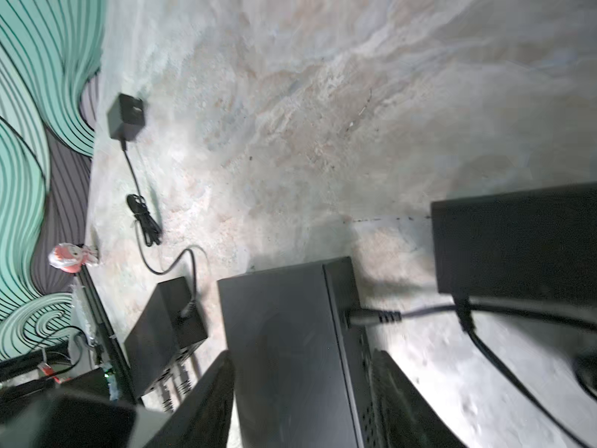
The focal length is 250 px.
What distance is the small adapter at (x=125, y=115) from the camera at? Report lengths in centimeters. Estimated at 29.9 cm.
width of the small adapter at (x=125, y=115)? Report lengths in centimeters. 5.0 cm
